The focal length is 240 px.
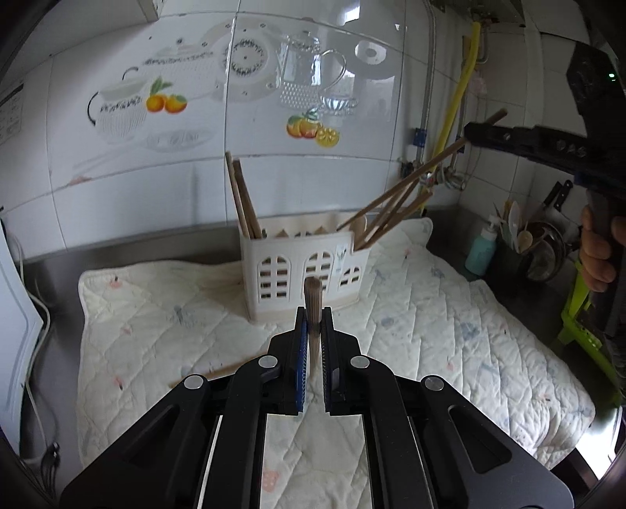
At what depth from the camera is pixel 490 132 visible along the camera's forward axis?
5.08 inches

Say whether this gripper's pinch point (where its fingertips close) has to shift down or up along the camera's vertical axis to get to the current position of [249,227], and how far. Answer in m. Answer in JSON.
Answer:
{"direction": "up", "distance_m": 0.064}

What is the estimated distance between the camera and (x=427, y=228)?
1.875ft

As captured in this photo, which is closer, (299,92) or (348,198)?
(299,92)

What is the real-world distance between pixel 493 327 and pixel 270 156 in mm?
513

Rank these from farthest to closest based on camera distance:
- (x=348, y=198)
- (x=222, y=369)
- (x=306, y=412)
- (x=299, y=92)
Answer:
(x=348, y=198) > (x=299, y=92) > (x=222, y=369) > (x=306, y=412)

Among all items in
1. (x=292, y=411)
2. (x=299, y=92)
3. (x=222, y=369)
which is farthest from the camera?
(x=299, y=92)

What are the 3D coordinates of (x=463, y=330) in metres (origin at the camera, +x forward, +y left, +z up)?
(0.352, -0.263, -0.137)

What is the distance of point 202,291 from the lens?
383 mm

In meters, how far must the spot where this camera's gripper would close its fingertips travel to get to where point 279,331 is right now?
0.230

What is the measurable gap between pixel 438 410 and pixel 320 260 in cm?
27.8

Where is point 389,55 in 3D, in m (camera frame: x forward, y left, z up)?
(0.339, -0.147, 0.391)

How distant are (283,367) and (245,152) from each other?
347 mm

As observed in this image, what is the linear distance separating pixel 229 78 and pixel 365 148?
0.283 m

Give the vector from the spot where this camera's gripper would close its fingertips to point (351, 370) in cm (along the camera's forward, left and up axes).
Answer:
(-5.4, -1.3, -0.6)

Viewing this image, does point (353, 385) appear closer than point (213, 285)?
Yes

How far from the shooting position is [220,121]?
0.304 metres

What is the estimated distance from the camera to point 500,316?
0.382 m

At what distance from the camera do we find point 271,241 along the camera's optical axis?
28.6 centimetres

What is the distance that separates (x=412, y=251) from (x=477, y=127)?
1.518 feet

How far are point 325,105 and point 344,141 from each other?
77 millimetres

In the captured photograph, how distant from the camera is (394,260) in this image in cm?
54.3

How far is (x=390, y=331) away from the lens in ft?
1.161

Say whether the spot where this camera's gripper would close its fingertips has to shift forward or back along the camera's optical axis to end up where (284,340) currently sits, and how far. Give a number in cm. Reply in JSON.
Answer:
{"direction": "back", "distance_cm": 3.2}

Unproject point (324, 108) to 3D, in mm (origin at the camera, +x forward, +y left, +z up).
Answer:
(359, -16, 247)

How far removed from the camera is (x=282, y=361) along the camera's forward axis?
0.274 feet
